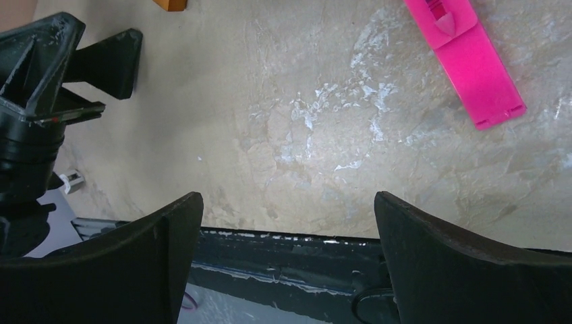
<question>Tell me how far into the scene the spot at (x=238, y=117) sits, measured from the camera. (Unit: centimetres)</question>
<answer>Approximately 27.9 cm.</answer>
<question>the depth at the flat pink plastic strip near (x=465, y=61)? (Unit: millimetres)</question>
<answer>Approximately 158 mm.</answer>
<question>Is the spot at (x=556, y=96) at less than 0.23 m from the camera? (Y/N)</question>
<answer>Y.</answer>
